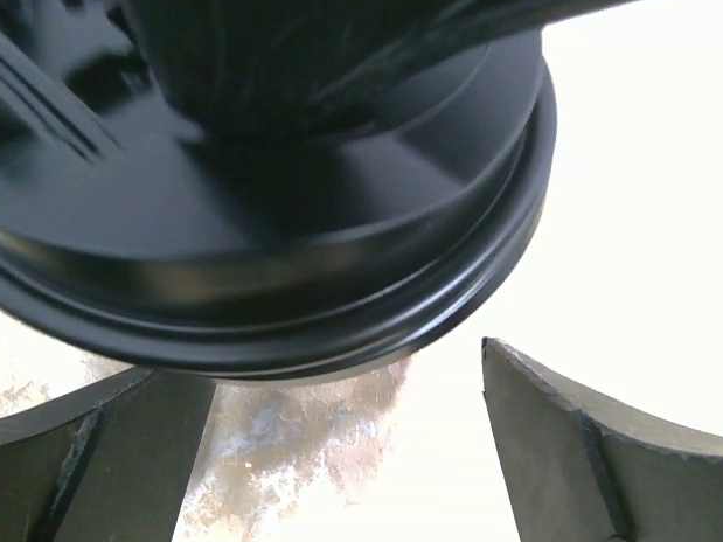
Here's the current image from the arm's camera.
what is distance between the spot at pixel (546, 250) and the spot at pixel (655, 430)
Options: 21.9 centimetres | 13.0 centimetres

13.0 centimetres

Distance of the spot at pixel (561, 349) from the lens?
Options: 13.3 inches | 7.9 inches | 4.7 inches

7.9 inches

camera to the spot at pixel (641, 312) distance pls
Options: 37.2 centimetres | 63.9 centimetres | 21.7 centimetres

21.7 centimetres

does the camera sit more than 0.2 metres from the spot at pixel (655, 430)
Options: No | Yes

No

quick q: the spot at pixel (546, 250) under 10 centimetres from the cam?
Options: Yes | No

No

